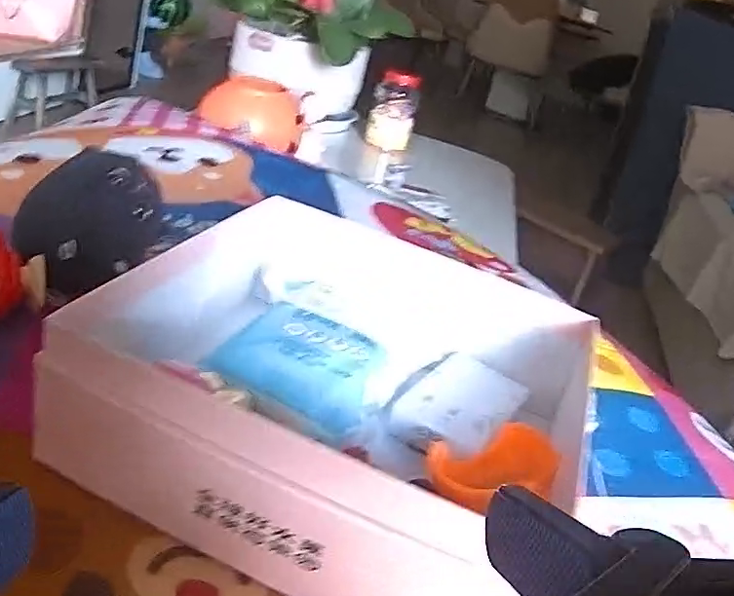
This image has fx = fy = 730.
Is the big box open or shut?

Open

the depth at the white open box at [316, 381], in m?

0.31

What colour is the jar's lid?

Red

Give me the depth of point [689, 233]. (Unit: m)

1.68

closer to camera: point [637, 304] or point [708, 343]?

point [708, 343]

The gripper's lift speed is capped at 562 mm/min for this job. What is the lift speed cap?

The lift speed is capped at 562 mm/min.

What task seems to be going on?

Putting items into or taking them out of a box

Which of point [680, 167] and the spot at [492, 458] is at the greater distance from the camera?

point [680, 167]

